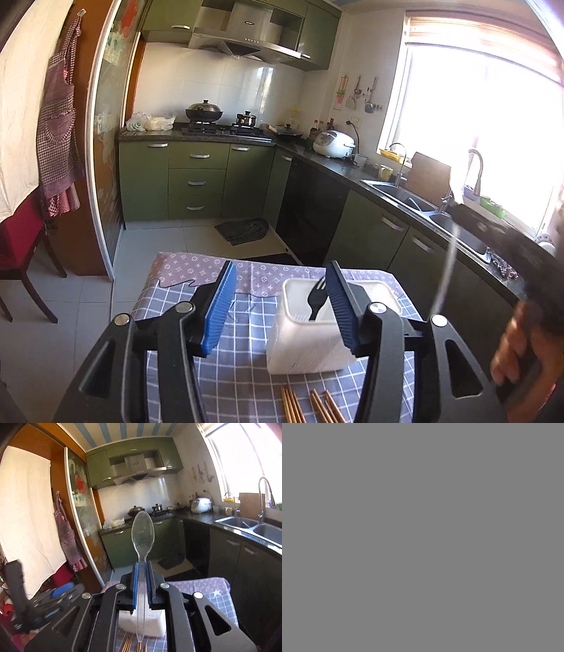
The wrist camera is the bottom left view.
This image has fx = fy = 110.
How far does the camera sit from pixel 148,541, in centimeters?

13

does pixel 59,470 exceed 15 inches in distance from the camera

yes

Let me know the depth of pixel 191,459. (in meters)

1.35

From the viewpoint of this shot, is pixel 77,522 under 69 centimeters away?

no

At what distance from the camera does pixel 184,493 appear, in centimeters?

196

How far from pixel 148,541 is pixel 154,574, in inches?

2

